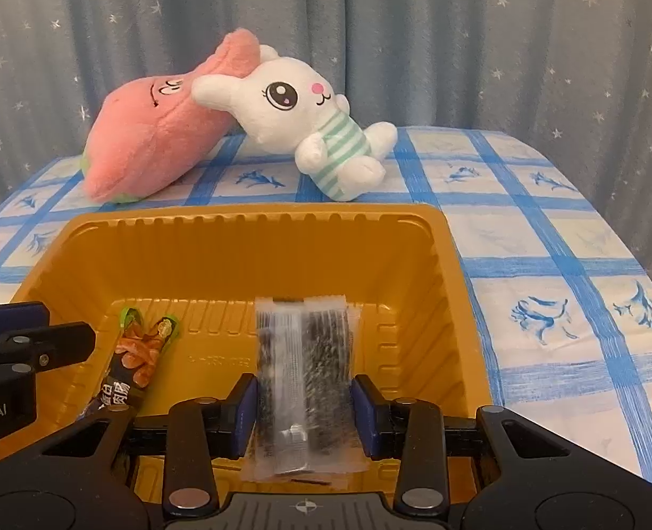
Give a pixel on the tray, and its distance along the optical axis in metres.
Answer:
(461,304), 0.185 metres

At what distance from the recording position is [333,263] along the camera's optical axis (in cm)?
25.9

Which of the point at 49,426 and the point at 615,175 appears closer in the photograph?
the point at 49,426

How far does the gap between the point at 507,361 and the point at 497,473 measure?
19.4 cm

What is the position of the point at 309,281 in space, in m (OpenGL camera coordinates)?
(-0.011, -0.011, -0.266)

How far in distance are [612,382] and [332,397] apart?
0.699 feet

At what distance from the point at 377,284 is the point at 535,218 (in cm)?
21.2

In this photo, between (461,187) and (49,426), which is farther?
(461,187)

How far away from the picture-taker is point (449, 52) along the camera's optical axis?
53.2 cm

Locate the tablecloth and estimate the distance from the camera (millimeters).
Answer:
[573, 261], 307 millimeters

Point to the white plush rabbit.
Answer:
(296, 107)

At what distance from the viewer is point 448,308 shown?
0.604 feet

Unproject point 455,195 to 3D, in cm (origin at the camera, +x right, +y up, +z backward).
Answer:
(13.6, 7.3, -39.7)

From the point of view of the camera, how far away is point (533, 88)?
56.4 cm

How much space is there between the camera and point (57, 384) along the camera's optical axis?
20.8 cm

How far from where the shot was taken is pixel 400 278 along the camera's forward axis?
254 millimetres

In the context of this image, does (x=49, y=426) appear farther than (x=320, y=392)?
Yes

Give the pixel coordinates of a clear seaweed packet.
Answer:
(304,373)

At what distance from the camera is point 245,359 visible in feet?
0.790

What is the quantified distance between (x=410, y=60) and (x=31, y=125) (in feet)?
2.245

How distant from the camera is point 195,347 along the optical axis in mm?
249
